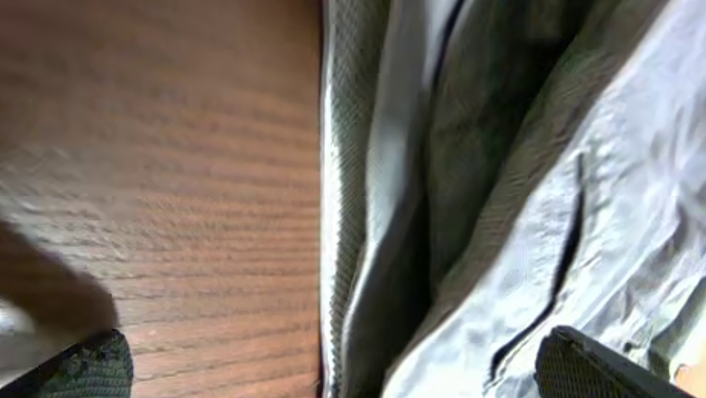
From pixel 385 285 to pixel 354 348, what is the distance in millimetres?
21

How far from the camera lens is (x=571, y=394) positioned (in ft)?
0.282

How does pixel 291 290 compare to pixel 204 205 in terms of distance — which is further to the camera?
pixel 291 290

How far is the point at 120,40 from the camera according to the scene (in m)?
0.078

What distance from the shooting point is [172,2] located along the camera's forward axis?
81 millimetres

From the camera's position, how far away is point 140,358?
105mm

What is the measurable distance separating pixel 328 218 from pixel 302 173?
0.054ft

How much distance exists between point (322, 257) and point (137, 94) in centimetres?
6.8

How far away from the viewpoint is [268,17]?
0.095 metres

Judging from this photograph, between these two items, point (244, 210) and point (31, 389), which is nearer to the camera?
point (31, 389)

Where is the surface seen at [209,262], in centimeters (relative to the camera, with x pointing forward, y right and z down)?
(10.8, -3.2, 1.4)

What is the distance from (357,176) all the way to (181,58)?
0.179ft

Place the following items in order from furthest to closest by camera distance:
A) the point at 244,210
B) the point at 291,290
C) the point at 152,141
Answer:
the point at 291,290 → the point at 244,210 → the point at 152,141

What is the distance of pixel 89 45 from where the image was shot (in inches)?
2.94

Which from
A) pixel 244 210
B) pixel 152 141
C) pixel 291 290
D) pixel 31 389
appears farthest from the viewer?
pixel 291 290

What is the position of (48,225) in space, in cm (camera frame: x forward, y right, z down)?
(8.1, -5.1, 0.4)

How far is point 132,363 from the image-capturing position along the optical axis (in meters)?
0.104

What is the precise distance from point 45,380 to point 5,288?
0.020 meters

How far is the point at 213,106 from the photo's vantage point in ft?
0.309

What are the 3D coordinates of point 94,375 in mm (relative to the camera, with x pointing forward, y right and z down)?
(82, -43, 29)

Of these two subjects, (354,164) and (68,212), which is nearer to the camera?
(68,212)

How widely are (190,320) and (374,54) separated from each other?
2.89 inches

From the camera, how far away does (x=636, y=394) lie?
0.069 m
